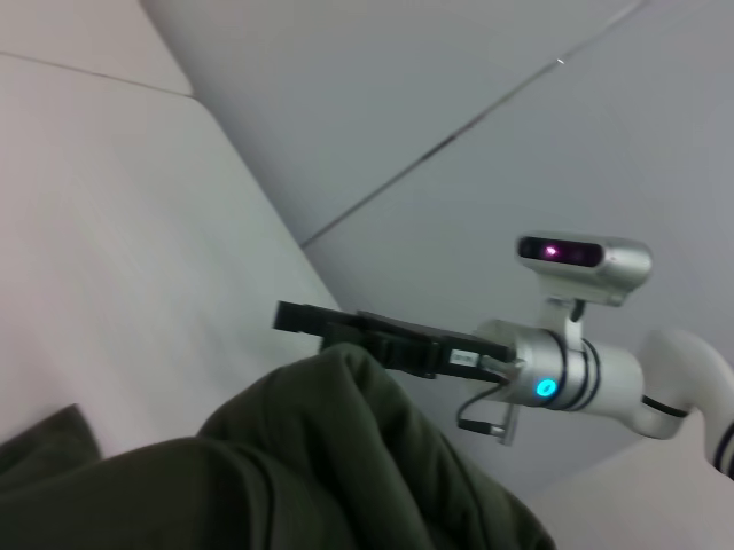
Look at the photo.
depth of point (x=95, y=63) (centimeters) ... 62.2
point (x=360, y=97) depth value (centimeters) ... 78.3
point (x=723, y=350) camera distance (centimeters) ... 72.9
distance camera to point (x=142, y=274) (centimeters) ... 49.5
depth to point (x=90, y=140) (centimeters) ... 54.1
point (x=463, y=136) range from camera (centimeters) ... 76.2
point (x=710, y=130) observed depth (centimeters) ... 69.3
